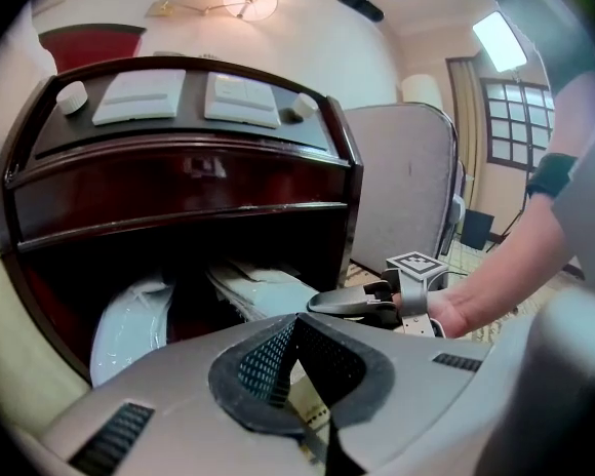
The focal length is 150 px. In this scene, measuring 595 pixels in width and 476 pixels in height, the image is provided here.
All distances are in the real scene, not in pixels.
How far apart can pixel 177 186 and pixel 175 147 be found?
3.5cm

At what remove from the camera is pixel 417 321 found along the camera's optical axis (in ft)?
0.43

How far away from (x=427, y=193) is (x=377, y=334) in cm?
50.8

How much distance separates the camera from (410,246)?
45.6 centimetres

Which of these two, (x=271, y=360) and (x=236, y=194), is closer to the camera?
(x=271, y=360)

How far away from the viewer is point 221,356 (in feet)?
0.17

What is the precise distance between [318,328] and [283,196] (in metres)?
0.14

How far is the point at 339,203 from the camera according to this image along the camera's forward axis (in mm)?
238

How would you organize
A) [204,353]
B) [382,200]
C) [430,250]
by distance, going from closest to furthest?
1. [204,353]
2. [430,250]
3. [382,200]

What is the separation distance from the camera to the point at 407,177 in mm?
425

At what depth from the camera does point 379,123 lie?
0.46m

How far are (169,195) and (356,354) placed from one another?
17.2 cm

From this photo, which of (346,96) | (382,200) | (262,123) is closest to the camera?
(262,123)

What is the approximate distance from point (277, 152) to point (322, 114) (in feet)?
0.51

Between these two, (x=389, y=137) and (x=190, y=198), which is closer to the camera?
(x=190, y=198)

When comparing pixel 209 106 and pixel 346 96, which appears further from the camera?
pixel 346 96

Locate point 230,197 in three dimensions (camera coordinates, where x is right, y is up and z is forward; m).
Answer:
(-0.067, 0.040, 0.145)

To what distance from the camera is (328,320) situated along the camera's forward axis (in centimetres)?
9.0

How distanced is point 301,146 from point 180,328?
1.083ft

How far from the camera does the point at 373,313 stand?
0.16m

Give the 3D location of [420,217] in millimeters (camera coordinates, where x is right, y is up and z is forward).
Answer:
(387, 61, 415)

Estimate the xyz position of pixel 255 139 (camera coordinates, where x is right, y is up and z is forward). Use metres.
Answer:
(-0.045, 0.108, 0.149)

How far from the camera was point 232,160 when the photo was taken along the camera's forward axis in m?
0.14
